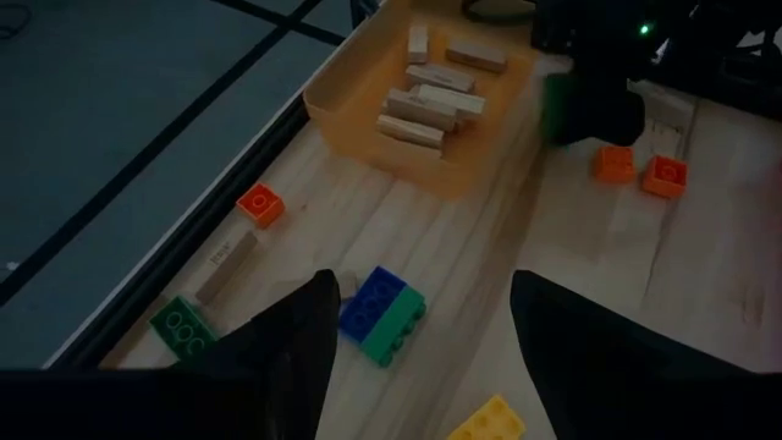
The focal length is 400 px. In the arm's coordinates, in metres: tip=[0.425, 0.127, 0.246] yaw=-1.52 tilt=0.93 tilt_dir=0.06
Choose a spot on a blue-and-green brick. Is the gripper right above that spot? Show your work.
Blue-and-green brick: pixel (381, 313)
Going straight down, the gripper lands at: (410, 414)
Offset right in the image ≈ -0.022 m
Offset up in the image ≈ 0.072 m
Image right, in the arm's axes = (cos(yaw), sin(yaw)) = (cos(-1.52), sin(-1.52)) = (0.051, -0.999)
Image up, in the arm's axes = (-sin(yaw), cos(yaw)) = (0.999, 0.051)
Move = offset right × image right + offset up × image up = -0.022 × (0.051, -0.999) + 0.072 × (0.999, 0.051) = (0.071, 0.026) m
New position = tip + move = (0.425, 0.127) + (0.071, 0.026) = (0.496, 0.153) m
Distance to move = √(0.071² + 0.026²) = 0.076 m
Lined up (within 0.02 m)? 0.076 ≥ 0.02, so no
